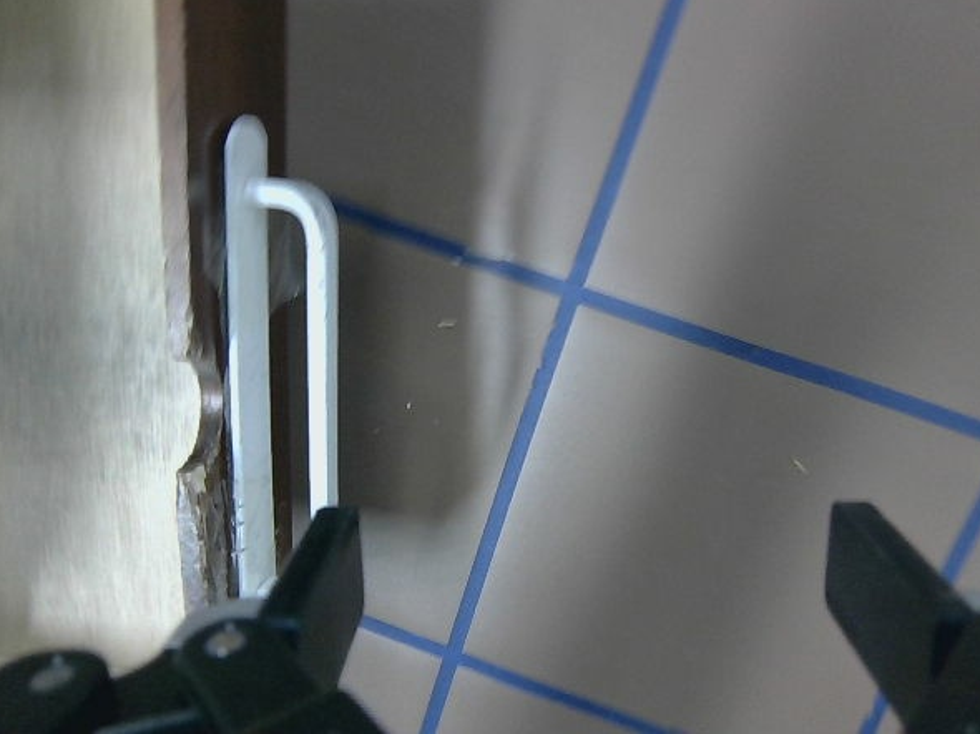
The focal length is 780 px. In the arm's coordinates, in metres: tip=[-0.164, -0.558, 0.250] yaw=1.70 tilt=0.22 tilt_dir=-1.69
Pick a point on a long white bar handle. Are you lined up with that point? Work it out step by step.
Long white bar handle: at (251, 193)
Where the gripper would land: (674, 331)
Error right in the image ~ -0.137 m
Error up in the image ~ 0.071 m
Image right, in the arm's axes = (cos(yaw), sin(yaw)) = (cos(1.70), sin(1.70)) = (-0.129, 0.992)
Image up, in the arm's axes = (-sin(yaw), cos(yaw)) = (-0.992, -0.129)
Move = error right * image right + error up * image up = -0.137 * (-0.129, 0.992) + 0.071 * (-0.992, -0.129) = (-0.053, -0.145) m
Target = tip + move = (-0.164, -0.558) + (-0.053, -0.145) = (-0.217, -0.703) m
Distance to move = sqrt((-0.053)**2 + (-0.145)**2) = 0.154 m
Lined up (within 0.02 m)? 0.154 >= 0.02, so no
